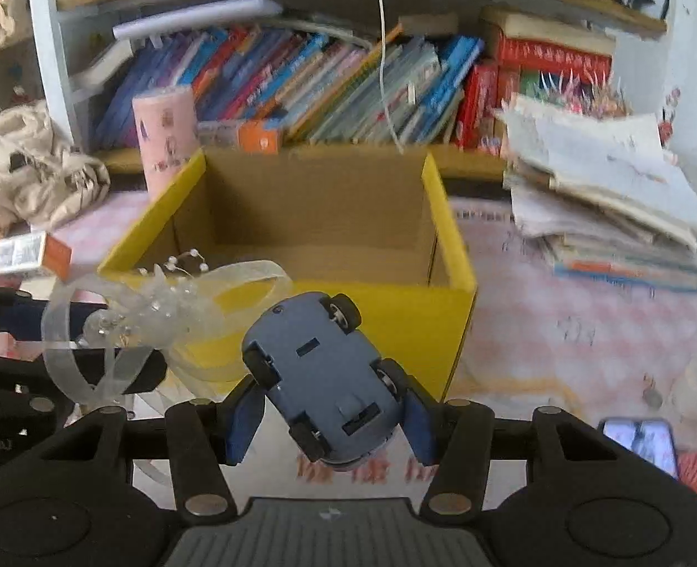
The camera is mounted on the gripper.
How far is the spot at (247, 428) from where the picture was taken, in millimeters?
Depth: 107 millimeters.

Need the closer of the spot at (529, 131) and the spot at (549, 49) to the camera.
The spot at (529, 131) is in front.

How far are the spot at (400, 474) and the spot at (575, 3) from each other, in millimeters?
Looks like 602 millimeters.

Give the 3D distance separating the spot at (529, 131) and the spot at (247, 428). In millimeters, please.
Around 479 millimeters, point to point.

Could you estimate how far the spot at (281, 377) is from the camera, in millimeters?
Somewhere near 124 millimeters.

